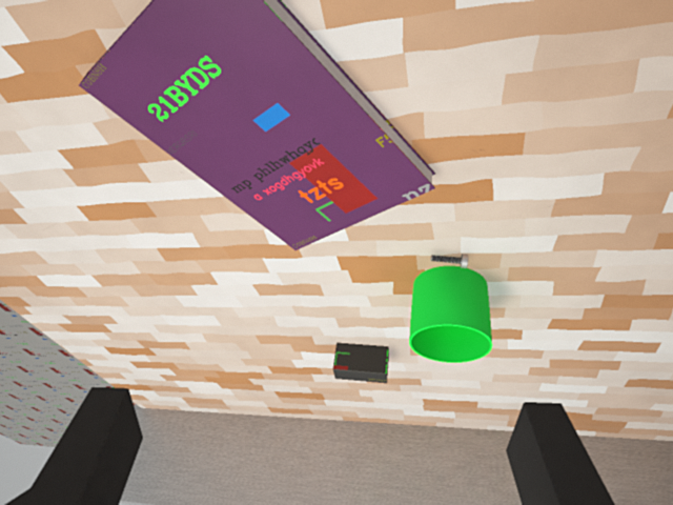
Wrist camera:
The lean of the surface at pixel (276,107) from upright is 90 deg.
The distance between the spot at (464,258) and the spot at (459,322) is 5.2 cm.
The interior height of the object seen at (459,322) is 5.1 cm.
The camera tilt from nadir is 54 deg.
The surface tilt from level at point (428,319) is 90 deg.
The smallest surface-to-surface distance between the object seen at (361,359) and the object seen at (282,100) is 18.5 cm.
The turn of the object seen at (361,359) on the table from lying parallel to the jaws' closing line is 7 deg.
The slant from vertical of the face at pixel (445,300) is 1 deg.
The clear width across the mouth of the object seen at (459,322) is 6.4 cm.
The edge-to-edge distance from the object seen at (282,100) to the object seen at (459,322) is 9.2 cm.
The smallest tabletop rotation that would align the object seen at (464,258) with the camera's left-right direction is 1 deg.
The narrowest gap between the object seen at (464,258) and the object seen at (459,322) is 1.0 cm.
